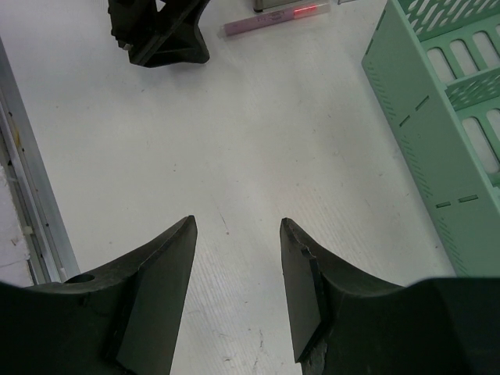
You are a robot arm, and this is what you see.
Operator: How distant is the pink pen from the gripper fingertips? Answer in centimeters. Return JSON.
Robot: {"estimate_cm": 27.1}
